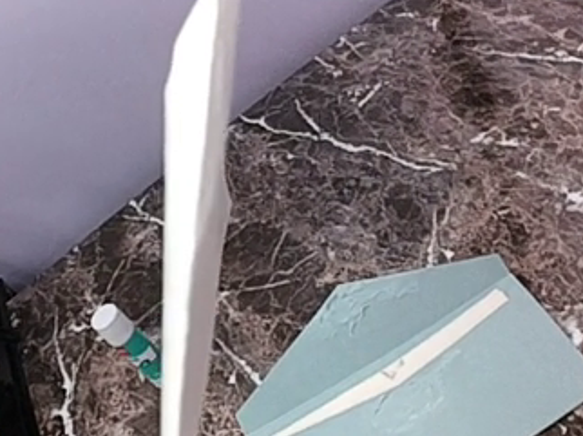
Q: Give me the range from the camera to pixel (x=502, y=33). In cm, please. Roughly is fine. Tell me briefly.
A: Around 62 cm.
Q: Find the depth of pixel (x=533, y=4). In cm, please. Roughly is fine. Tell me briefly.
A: Close to 63 cm.
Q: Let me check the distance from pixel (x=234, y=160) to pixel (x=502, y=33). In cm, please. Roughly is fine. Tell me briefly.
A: Close to 32 cm.
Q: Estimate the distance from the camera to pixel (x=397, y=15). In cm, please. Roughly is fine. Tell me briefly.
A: Close to 73 cm.
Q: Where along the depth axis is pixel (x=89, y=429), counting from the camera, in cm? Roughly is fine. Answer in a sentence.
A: Pixel (x=89, y=429) sits about 48 cm away.
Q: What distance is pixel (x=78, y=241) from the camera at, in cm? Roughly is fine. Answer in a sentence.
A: It's roughly 73 cm from the lens.
